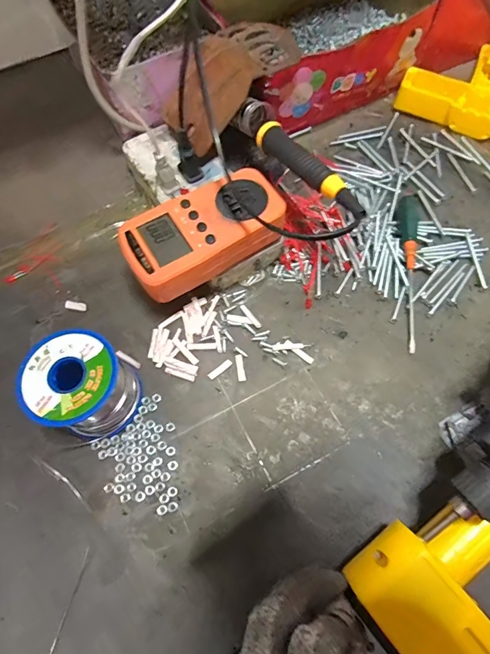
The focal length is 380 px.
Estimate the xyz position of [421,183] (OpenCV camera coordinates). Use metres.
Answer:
(0.179, -0.146, 0.390)

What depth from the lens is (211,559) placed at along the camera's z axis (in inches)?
10.44

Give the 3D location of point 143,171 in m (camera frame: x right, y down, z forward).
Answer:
(-0.098, -0.150, 0.371)

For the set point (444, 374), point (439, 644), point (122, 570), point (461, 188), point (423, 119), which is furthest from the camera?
point (423, 119)

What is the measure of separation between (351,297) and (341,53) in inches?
9.31

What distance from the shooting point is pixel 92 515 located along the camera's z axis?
0.902ft

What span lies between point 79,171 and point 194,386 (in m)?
0.283

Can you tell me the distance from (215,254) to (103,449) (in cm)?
17.1

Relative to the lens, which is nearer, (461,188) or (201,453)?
(201,453)

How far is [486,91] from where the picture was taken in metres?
0.432

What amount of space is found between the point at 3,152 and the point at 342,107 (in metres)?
0.388

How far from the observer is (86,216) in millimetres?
395

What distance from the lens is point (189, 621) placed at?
0.250 metres

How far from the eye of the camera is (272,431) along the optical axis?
298 mm

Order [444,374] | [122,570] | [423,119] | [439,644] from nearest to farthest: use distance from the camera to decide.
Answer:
[439,644] < [122,570] < [444,374] < [423,119]

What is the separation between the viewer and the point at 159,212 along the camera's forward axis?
12.01 inches

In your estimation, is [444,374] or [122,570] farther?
[444,374]

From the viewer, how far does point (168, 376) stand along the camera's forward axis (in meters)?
0.316

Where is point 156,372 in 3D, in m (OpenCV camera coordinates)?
(-0.073, 0.037, 0.317)

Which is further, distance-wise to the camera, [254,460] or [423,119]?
[423,119]

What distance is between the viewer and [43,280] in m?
0.357

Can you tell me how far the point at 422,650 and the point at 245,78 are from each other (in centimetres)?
41.5

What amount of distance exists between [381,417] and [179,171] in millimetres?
286
